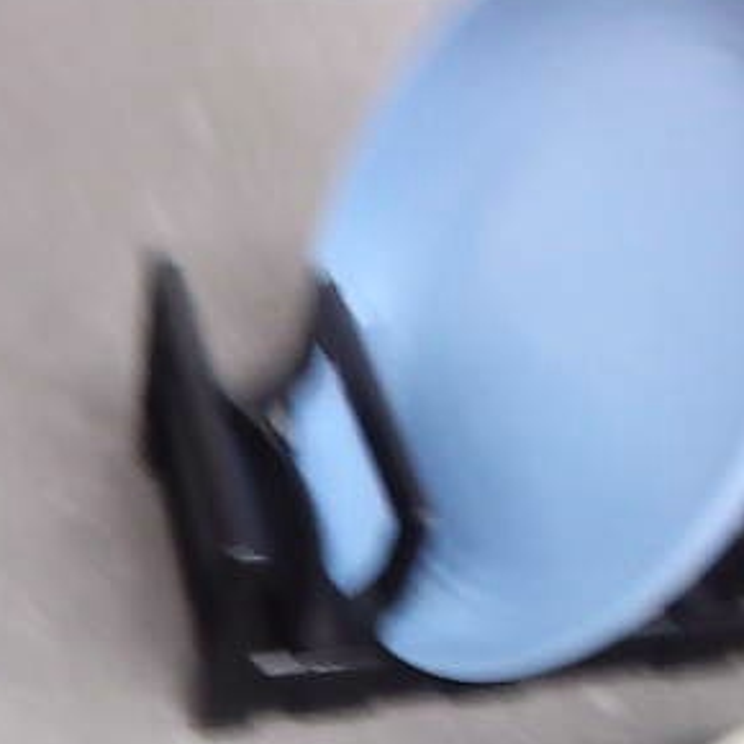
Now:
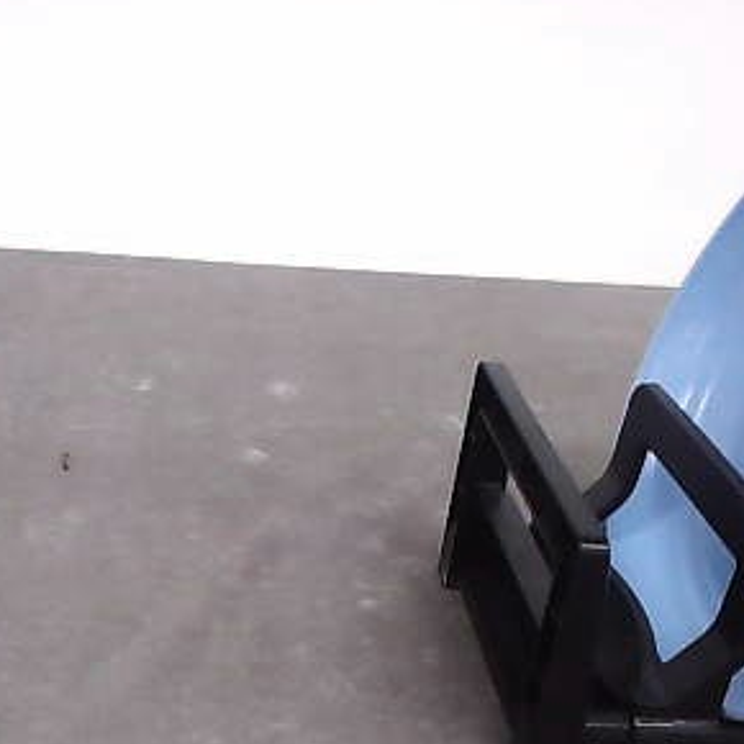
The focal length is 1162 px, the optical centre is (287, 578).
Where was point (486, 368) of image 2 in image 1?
[161, 273]
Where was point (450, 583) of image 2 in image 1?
[148, 471]
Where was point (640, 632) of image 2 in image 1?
[310, 545]
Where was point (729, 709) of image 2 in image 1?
[386, 645]
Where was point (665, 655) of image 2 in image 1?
[335, 568]
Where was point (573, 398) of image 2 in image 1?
[288, 173]
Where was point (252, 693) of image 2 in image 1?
out of view
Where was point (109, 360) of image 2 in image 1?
out of view
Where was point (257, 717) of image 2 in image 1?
out of view
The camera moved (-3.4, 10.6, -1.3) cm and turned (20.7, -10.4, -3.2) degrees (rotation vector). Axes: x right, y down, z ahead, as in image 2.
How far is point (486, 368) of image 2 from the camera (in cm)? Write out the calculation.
Match in image 1: (161, 273)
Lens distortion: small
Corrected for the turn = (161, 273) rotated by (-20.7, 10.4, 3.2) degrees = (380, 701)
Parallax in y = 701 - 368 = 333 px
Pixels from centre = 701 - 578 = 123 px
Depth = (focal length × move down - pixels from centre × move ahead) / parallax = (1162 × 10.6 - 123 × (-1.3)) / 333 = (12317.2 - (-159.9)) / 333 = 12477.1 / 333 = 37.5 cm
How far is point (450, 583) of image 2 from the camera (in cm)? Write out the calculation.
Match in image 1: (148, 471)
Lens distortion: small
Corrected for the turn = (148, 471) rotated by (-20.7, 10.4, 3.2) degrees = (355, 897)
Parallax in y = 897 - 583 = 314 px
Pixels from centre = 897 - 578 = 319 px
Depth = (focal length × move down - pixels from centre × move ahead) / parallax = (1162 × 10.6 - 319 × (-1.3)) / 314 = (12317.2 - (-414.7)) / 314 = 12731.9 / 314 = 40.5 cm
